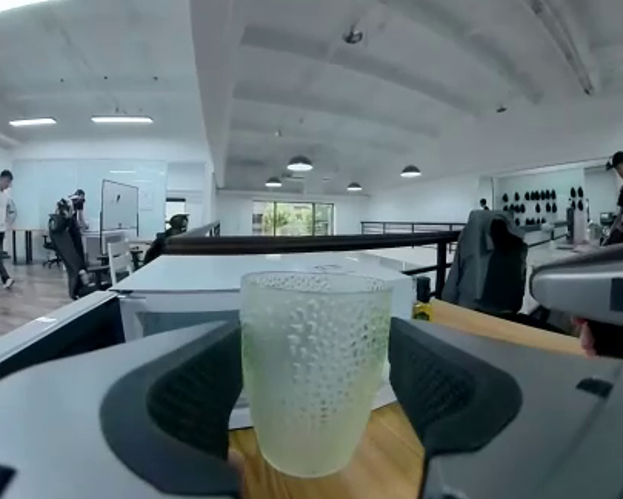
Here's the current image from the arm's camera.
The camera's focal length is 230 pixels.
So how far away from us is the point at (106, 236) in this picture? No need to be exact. 3.9 m
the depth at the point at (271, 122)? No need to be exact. 5.4 m
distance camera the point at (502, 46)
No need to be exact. 2.2 m
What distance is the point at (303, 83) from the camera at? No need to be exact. 3.9 m
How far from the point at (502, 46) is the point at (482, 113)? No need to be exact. 2.7 m
